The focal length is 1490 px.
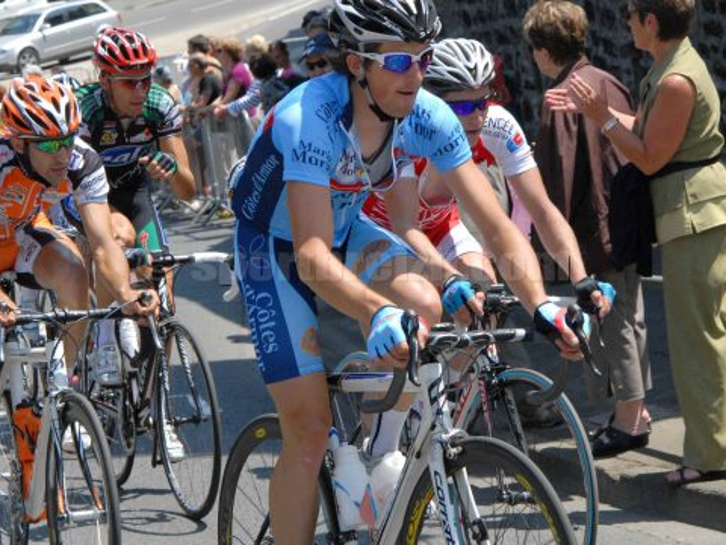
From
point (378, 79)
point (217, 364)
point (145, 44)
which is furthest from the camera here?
point (217, 364)

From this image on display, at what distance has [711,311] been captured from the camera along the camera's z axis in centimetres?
635

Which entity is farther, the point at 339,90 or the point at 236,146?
the point at 236,146

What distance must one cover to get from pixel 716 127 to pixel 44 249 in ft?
10.3

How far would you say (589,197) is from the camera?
7097mm

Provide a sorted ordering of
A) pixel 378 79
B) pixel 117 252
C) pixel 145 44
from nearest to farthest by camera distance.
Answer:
pixel 378 79
pixel 117 252
pixel 145 44

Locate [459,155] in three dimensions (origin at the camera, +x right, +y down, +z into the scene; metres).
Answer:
(0.31, -0.38, 4.88)

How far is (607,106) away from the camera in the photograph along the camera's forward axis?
20.9 ft

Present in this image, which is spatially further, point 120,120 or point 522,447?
point 120,120

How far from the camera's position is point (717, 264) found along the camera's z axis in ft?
20.8

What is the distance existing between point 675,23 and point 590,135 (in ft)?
2.99

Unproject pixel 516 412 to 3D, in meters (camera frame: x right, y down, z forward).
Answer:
(0.52, 0.48, 5.11)

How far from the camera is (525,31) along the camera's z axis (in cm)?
723

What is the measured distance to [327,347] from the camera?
10.3m

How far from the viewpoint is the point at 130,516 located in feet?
23.5

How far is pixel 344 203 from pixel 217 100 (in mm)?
12472

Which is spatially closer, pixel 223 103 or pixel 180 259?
pixel 180 259

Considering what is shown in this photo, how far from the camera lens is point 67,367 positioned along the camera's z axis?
24.1 ft

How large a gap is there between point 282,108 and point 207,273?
31.4ft

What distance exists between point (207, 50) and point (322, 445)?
13506mm

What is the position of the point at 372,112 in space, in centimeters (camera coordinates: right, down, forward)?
(3, -50, 472)

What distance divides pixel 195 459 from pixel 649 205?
2452 millimetres

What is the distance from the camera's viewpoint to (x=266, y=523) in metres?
5.13
